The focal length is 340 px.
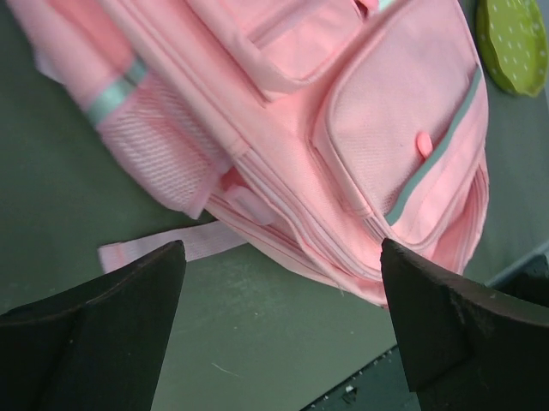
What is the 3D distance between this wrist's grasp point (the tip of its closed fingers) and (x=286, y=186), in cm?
5.0

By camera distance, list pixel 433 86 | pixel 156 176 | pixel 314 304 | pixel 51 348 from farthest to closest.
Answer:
pixel 314 304 → pixel 433 86 → pixel 156 176 → pixel 51 348

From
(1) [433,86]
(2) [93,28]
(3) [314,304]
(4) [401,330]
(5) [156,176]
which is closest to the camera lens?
(4) [401,330]

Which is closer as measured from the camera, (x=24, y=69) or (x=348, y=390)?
(x=24, y=69)

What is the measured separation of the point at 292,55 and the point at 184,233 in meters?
0.15

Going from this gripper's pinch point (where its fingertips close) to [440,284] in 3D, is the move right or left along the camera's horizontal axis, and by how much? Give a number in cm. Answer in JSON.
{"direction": "right", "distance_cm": 4.5}

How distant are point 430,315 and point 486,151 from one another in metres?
0.49

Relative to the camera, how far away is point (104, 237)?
235 mm

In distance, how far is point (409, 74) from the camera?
9.68 inches

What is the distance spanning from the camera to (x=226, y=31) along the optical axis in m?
0.16

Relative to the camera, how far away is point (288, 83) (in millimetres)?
177

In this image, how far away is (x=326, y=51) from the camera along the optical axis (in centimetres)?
19.9

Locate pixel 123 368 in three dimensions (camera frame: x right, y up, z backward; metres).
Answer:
(-0.043, -0.046, -0.094)

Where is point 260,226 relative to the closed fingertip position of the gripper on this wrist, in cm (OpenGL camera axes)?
(-1.1, 0.6, -7.2)

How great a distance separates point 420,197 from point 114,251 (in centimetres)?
22.0

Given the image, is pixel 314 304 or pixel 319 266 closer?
pixel 319 266

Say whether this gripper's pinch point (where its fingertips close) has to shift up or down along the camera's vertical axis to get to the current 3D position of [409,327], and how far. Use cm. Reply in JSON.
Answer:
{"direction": "down", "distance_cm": 2.2}

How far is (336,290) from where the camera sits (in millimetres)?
333

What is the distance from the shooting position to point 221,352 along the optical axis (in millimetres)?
272

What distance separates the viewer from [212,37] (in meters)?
0.17

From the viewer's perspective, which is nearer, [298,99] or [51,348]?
[51,348]

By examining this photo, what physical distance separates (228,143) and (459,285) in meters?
0.12

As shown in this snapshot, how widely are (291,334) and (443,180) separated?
0.19 m

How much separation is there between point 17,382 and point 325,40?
20.5 centimetres

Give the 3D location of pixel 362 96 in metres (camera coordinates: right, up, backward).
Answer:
(0.055, 0.070, -0.211)

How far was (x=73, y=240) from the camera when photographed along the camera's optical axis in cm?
22.6

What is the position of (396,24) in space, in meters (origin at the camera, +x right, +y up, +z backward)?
(0.090, 0.136, -0.246)
